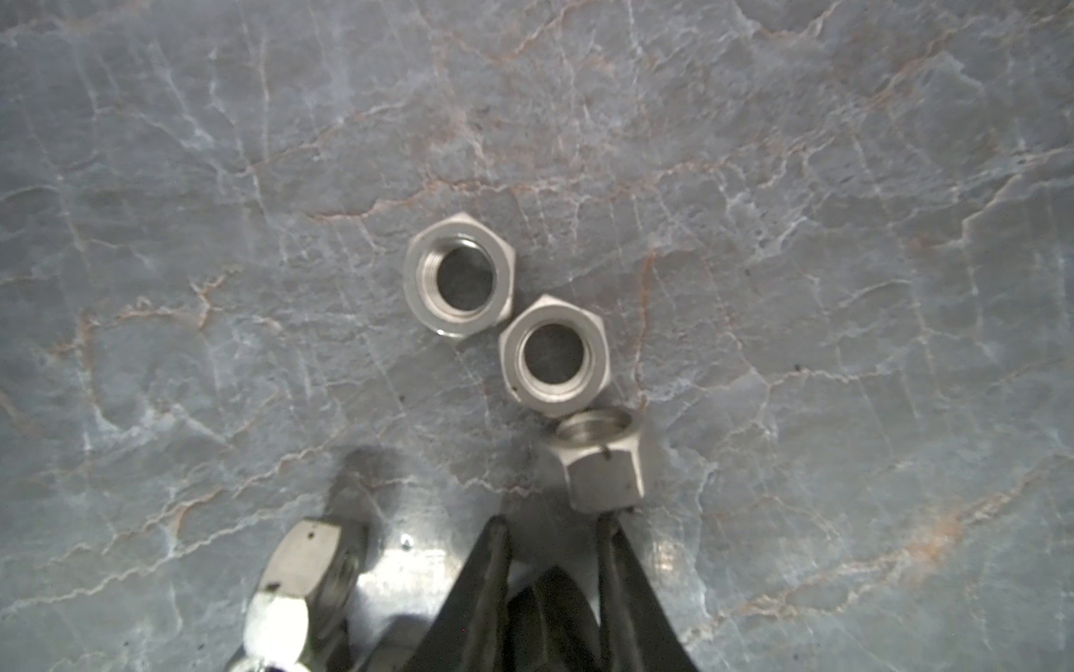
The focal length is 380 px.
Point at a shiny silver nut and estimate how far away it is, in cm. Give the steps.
Location: (456, 243)
Edges: (406, 301), (514, 251)
Size in the image = √((514 - 406)² + (301 - 251)²) = 119 px
Actual size ≈ 2.6 cm
Depth = focal length · actual size / size in the image = 380 · 2.6 / 119 = 8.3 cm
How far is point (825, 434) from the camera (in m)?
0.095
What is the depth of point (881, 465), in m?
0.095
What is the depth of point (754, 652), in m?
0.099
